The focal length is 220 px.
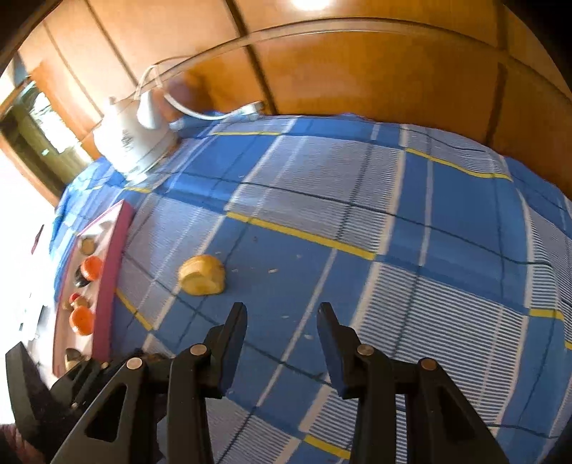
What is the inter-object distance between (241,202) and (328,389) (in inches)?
8.16

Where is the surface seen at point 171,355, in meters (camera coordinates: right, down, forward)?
(-0.106, 0.102, 0.174)

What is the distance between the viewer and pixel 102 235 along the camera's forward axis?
319 millimetres

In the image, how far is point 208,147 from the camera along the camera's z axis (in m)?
0.334

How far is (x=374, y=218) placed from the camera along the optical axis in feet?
0.622

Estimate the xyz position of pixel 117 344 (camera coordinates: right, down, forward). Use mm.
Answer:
(-196, 114, 191)

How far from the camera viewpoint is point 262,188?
9.74 inches

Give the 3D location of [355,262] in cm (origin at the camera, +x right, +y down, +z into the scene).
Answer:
(6.2, 1.1, 17.6)

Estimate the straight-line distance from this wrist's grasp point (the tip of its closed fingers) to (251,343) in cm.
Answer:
6.0

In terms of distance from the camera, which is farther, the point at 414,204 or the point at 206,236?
the point at 206,236

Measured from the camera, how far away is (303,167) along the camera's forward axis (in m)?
0.247

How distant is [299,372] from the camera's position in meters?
0.146

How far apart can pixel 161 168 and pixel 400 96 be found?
1.414 ft

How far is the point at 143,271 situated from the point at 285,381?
0.211m

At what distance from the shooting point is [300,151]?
0.263m

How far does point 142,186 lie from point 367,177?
1.264 feet

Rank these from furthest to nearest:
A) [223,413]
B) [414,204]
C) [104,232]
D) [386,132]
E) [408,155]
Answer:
1. [104,232]
2. [386,132]
3. [408,155]
4. [414,204]
5. [223,413]

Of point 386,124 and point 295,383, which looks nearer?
point 295,383

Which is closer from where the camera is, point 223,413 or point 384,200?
point 223,413

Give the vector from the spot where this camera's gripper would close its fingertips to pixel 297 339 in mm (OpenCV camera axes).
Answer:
(12, 33, 30)

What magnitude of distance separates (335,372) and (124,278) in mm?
284

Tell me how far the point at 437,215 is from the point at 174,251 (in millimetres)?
285

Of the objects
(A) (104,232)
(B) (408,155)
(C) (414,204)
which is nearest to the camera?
(C) (414,204)

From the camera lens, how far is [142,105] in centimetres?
27.0

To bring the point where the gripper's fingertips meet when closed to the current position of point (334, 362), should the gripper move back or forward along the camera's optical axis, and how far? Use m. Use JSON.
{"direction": "back", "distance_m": 0.052}

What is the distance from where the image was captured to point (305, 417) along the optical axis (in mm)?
126

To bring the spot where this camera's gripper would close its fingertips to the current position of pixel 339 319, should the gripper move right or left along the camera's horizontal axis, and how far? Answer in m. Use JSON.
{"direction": "right", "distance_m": 0.043}
